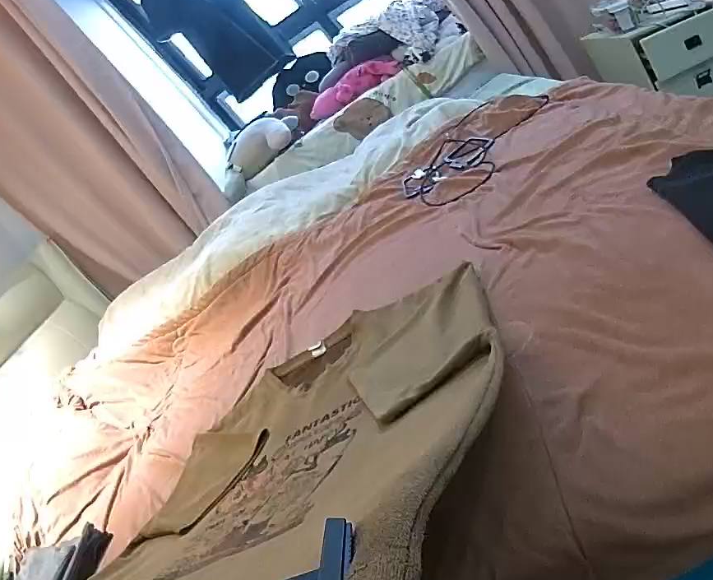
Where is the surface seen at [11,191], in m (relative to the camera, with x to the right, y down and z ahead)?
(-1.392, -0.489, 1.841)

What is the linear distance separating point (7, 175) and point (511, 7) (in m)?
1.933

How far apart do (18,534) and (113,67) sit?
4.817ft

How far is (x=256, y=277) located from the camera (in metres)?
1.274

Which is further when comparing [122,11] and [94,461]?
[122,11]

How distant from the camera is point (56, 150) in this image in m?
1.742

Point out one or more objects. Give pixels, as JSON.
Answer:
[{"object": "bed", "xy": [610, 360]}, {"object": "tan printed T-shirt", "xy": [298, 443]}]

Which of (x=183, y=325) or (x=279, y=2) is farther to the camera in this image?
(x=279, y=2)

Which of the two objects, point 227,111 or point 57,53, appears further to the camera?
point 227,111

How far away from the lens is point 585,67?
1.606 meters

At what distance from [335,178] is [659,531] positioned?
1252mm

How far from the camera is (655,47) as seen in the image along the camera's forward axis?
50.01 inches

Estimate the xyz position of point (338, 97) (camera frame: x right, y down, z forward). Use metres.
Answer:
(-0.065, -0.720, 1.889)

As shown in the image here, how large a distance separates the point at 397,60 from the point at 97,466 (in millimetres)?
1623

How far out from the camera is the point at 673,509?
224 millimetres

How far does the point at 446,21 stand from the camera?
1815 mm

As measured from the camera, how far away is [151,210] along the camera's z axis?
1.878 metres

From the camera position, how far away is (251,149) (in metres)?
1.882
